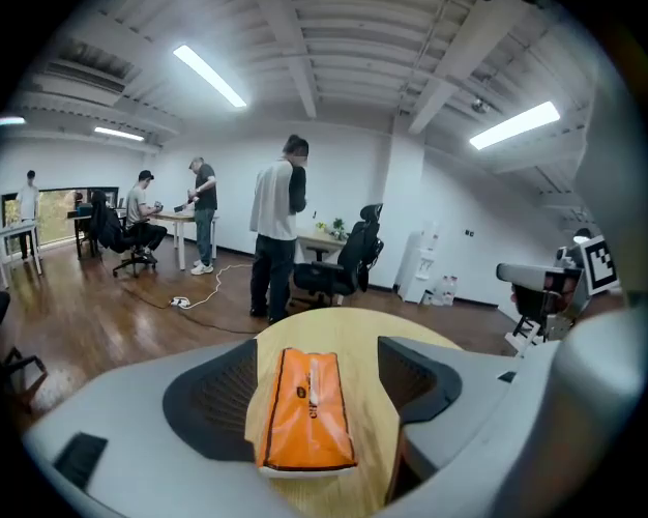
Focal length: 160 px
1. Guess how far the spot at pixel (x=221, y=268) is from the lens. A rough figure will do.
7 ft
2. Guess how far the spot at pixel (x=414, y=204) is from the lens. A rough figure will do.
7 ft
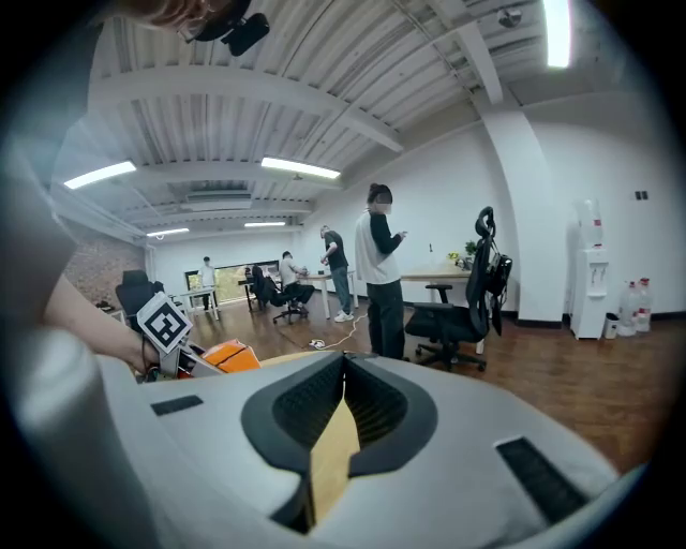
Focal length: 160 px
3. Guess how far the spot at pixel (x=241, y=295) is from the lens. A rough figure will do.
15 ft
4. Guess how far the spot at pixel (x=432, y=216) is from the lens. A rough figure will do.
7 ft
